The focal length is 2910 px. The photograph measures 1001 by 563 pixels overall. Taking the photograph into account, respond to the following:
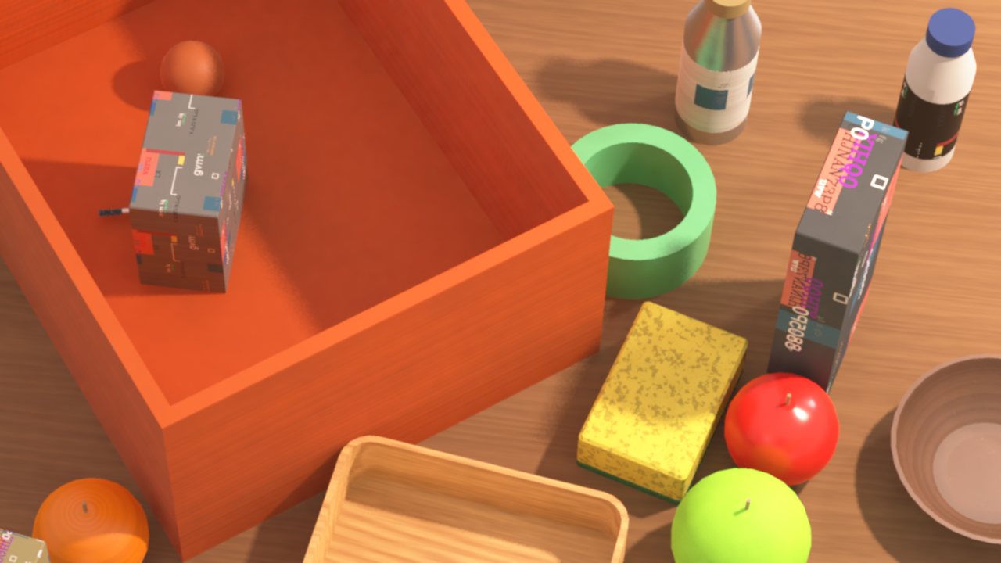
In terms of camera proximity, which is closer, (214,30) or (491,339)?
(491,339)

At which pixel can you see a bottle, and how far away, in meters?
(936, 91), 1.871 meters

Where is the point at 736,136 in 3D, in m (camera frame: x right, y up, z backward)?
(0.159, 0.098, -1.959)

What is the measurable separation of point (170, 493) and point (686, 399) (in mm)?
329

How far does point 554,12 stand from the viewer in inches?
79.24

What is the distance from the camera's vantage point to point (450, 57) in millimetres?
1841

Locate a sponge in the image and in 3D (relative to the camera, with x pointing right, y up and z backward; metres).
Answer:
(661, 403), at (0.100, -0.076, -1.809)

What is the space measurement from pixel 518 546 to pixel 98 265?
1.110 ft

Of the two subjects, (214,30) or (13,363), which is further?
(214,30)

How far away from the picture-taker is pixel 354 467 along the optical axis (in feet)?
5.893

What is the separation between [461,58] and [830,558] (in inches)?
15.20

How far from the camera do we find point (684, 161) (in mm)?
1891

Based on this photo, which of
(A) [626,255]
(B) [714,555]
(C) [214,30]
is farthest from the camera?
(C) [214,30]

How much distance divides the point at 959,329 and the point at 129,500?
0.547 m

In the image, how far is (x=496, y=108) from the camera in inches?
71.09

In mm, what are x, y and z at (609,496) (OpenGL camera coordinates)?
(66, -130, -1761)

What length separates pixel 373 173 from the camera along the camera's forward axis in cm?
193.5

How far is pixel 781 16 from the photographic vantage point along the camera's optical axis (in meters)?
2.015

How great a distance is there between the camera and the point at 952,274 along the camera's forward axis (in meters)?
1.907
